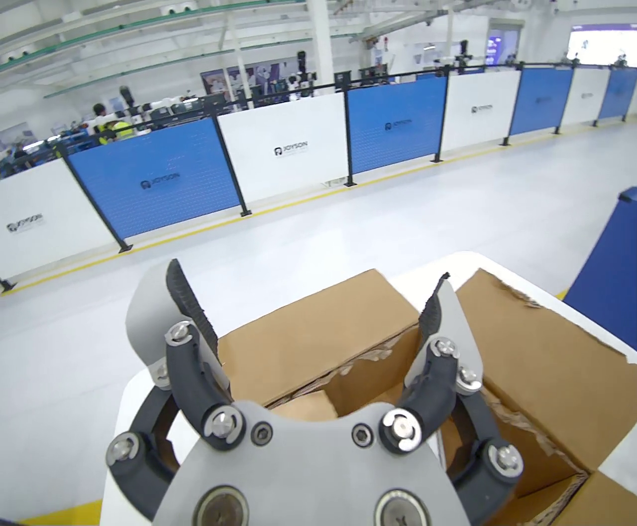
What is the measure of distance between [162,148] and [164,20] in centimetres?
392.0

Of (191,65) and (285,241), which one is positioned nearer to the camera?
(285,241)

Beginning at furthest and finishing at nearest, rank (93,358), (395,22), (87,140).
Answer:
(395,22) > (87,140) > (93,358)

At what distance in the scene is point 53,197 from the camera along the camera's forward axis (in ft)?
7.040

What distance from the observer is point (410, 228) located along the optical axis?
2.084 meters

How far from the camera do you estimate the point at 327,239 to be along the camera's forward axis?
2.132 metres

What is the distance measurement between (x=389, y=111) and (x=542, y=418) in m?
3.370

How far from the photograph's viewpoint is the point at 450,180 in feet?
9.232

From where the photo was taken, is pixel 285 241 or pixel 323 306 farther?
pixel 285 241

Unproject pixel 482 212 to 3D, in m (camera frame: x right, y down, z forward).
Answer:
(1.595, -0.502, 2.145)

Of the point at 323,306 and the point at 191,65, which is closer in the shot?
the point at 323,306

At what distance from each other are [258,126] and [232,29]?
3.915 m

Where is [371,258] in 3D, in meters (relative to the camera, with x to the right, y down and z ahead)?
(0.480, -0.066, 1.836)

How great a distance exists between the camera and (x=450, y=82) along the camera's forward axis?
285.6cm

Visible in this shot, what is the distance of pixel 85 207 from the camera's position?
229.2 cm

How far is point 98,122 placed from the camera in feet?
10.435

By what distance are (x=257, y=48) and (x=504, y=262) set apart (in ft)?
20.110

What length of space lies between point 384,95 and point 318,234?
193.1cm

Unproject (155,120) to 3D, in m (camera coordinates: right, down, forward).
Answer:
(-1.465, -1.388, 2.177)

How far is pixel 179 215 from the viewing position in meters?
2.634

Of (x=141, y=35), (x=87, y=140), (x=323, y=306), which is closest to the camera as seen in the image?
(x=323, y=306)

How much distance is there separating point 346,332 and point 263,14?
678.4 centimetres

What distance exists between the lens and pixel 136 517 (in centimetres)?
32.3
